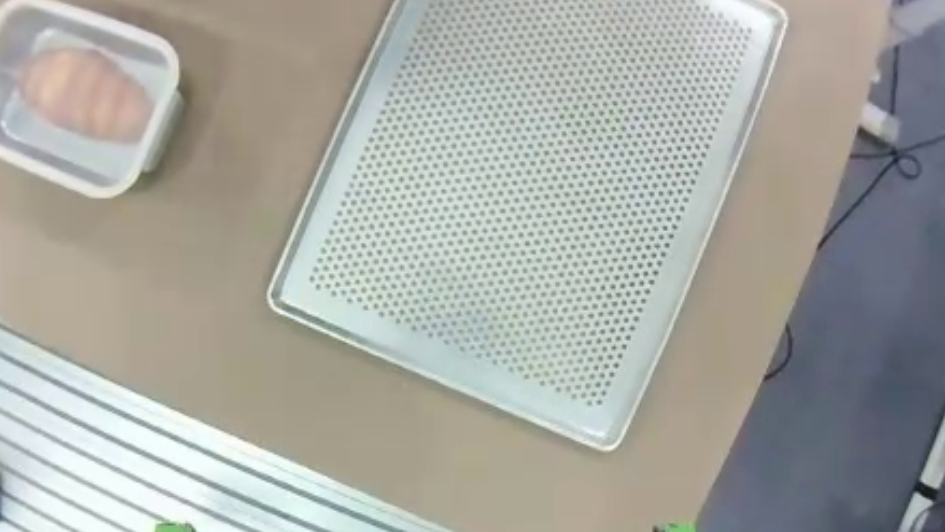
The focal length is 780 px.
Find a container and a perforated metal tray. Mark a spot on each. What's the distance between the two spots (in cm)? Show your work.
Container: pixel (35, 24), depth ≈ 58.9 cm
Perforated metal tray: pixel (502, 229), depth ≈ 61.1 cm
Difference in the image plane ≈ 44.2 cm
Depth difference = 61.1 - 58.9 = 2.2 cm
Total distance = √(difference in the image plane² + depth difference²) = √(44.2² + 2.2²) = 44.3 cm
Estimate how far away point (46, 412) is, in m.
0.779
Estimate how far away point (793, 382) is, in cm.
148.0
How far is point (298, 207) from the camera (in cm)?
61.7
